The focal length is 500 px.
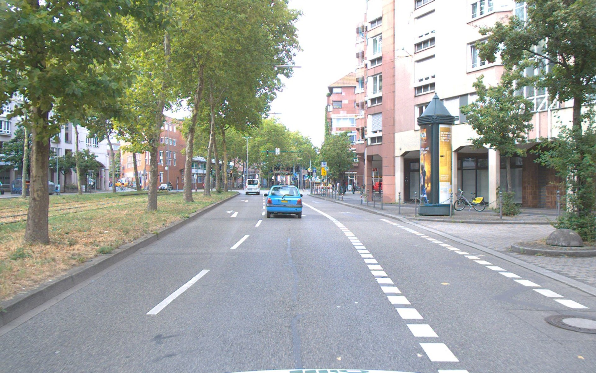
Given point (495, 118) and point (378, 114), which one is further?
point (378, 114)

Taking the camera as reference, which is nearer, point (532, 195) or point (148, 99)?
point (148, 99)

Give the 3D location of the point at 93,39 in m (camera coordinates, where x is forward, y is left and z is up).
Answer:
(8.94, 3.73, 2.44)

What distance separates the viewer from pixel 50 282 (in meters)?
6.72

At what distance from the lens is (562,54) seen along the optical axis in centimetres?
1220

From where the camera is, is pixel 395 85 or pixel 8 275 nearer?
pixel 8 275

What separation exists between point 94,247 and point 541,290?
8.07 metres

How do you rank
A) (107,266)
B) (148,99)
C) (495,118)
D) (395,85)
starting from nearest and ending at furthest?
(107,266)
(148,99)
(495,118)
(395,85)

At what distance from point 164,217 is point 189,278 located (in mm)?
10358

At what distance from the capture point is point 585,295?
7.21m

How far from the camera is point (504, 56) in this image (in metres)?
13.1

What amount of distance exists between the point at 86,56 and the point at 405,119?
26.3m

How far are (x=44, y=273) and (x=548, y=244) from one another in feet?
34.2

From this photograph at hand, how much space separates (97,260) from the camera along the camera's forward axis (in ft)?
28.3

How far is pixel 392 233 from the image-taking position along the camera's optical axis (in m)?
15.7

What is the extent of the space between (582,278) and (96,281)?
785 cm

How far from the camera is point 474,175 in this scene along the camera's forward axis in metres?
31.9

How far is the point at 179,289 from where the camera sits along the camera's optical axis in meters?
7.29

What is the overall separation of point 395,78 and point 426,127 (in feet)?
40.9

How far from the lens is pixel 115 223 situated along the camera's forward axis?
51.1ft

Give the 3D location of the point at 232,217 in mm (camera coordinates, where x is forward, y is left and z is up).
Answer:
(22031, 3077, -1403)

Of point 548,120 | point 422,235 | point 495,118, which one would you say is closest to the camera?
point 422,235

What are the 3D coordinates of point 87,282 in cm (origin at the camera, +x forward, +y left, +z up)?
(755, 325, -141)
